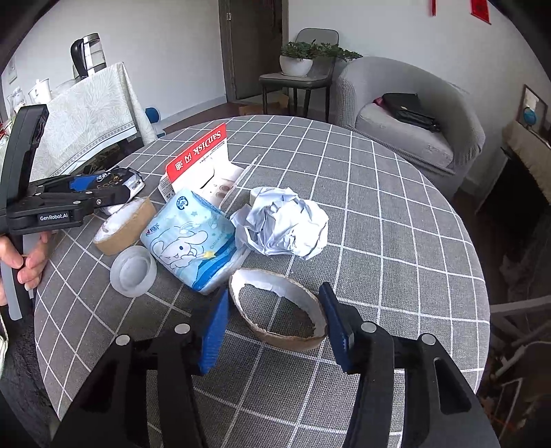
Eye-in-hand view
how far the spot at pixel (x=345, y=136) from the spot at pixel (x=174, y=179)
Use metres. 0.238 m
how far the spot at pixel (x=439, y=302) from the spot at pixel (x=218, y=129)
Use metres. 0.229 m
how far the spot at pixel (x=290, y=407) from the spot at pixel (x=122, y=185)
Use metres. 0.237 m
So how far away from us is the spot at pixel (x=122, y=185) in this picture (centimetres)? 17.4 cm
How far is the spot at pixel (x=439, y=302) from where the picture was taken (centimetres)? 11.5 cm
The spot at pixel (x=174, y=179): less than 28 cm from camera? Yes
